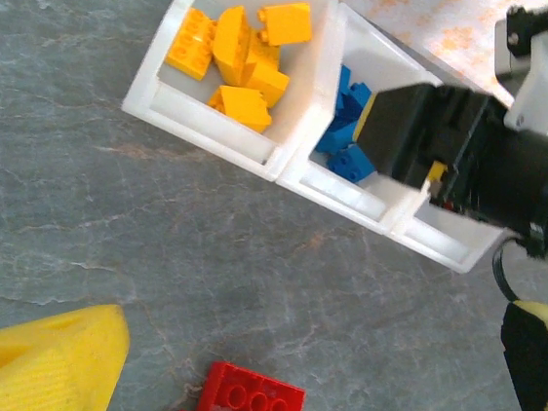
how do i move the hand so it points straight at the red lego located at (241, 390), left/right and up/down
Options: left: 4.3 cm; up: 14.8 cm | left: 4.3 cm; down: 14.8 cm | right: 4.3 cm; up: 14.8 cm | right: 4.3 cm; down: 14.8 cm
Answer:
left: 4.3 cm; down: 14.8 cm
Which direction, left or right, aligns the end effector with the yellow brick located at (287, 21)?
Options: left | right
Answer:
left
Forward distance along the approach axis, fingertips to the yellow brick located at (287, 21)?
Options: 59.1 cm | 28.5 cm | 13.8 cm
Answer:
28.5 cm
What is the projected distance from the fingertips to the red lego located at (241, 390) along the approach direction?
Options: 8.7 cm | 5.0 cm
Answer:
8.7 cm
